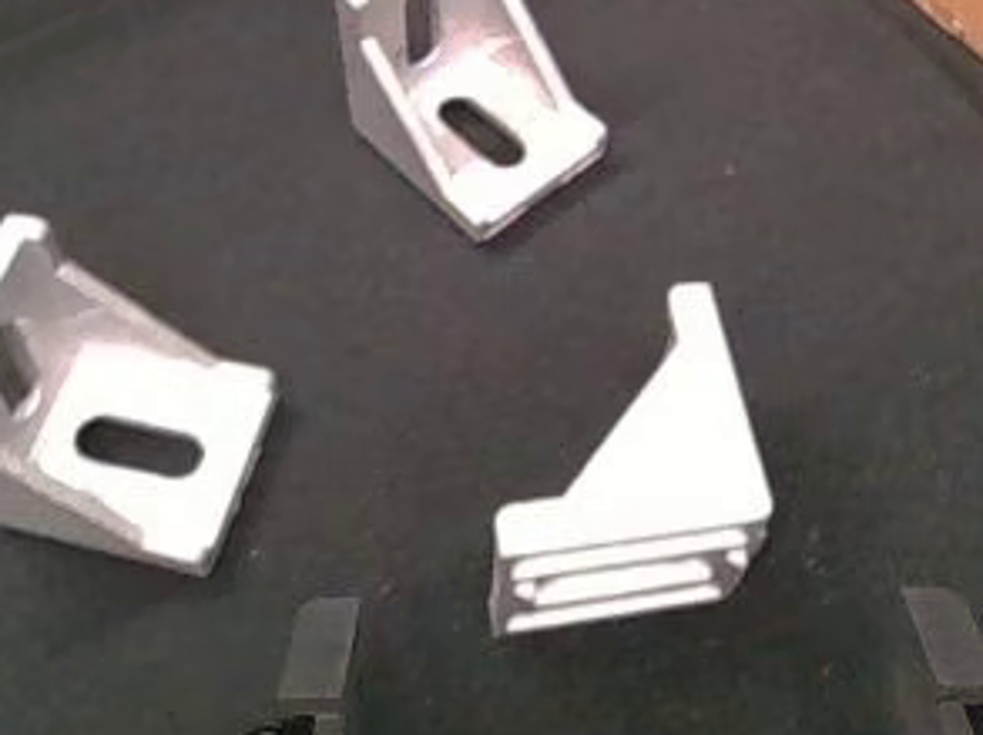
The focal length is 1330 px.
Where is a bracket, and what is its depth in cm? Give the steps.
Pixel: (82, 424)
Edge pixels: (26, 530), (151, 316)
Size in the image = sqrt((151 - 26)**2 + (530 - 316)**2) = 248 px
Real size ~ 3.9 cm
Distance from the camera = focal length * real size / size in the image = 1330 * 3.9 / 248 = 20.9 cm
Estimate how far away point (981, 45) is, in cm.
28.8
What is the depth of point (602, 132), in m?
0.26
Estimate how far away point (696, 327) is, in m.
0.20
